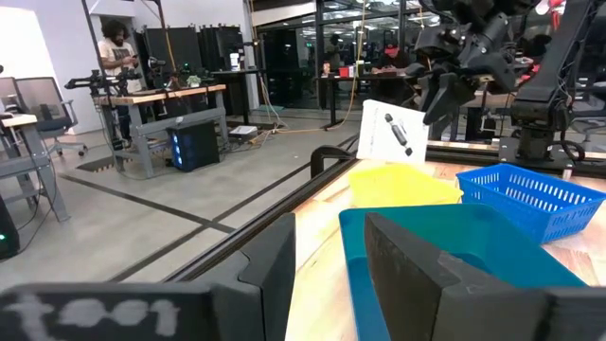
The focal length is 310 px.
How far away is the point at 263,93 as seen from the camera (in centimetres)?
495.4

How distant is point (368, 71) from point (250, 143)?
175.1 cm

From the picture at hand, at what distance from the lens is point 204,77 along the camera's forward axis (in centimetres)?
323.9

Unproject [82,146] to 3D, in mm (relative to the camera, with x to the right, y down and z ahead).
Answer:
(-2801, -338, 3819)

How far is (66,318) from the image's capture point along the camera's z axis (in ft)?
0.12

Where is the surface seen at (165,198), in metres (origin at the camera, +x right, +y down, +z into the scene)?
(-1.206, 0.217, 2.628)

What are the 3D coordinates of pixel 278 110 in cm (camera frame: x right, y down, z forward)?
(-44.9, -105.7, 516.7)

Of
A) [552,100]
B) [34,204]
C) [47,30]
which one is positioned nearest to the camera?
[552,100]

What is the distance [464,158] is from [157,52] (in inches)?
121.38

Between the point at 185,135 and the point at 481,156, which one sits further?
the point at 185,135

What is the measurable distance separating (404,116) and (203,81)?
122.75 inches

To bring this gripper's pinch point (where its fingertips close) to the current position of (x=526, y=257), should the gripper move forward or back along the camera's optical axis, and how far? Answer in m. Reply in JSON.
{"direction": "forward", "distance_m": 0.191}

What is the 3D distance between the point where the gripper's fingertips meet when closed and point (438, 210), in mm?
312

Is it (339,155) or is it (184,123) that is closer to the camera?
(339,155)

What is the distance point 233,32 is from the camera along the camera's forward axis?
11.562 feet

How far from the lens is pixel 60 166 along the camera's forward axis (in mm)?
3587

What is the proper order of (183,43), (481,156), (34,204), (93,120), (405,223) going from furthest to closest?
(93,120), (183,43), (34,204), (481,156), (405,223)

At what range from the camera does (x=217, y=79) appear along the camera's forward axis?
353.6 cm

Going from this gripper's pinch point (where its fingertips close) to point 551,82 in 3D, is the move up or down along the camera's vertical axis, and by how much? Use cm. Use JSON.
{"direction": "up", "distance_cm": 19.0}

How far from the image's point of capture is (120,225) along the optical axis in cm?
219.7

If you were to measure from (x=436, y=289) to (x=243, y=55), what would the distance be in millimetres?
3792

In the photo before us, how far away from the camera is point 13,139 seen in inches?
86.69

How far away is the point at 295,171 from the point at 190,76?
1411 mm

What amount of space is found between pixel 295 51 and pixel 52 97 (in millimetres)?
3106

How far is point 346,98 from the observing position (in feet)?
15.25

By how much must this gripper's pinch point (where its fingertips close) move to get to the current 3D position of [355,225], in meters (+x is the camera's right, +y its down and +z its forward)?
(0.052, 0.046, 0.272)

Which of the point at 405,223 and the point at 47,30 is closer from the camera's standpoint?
the point at 405,223
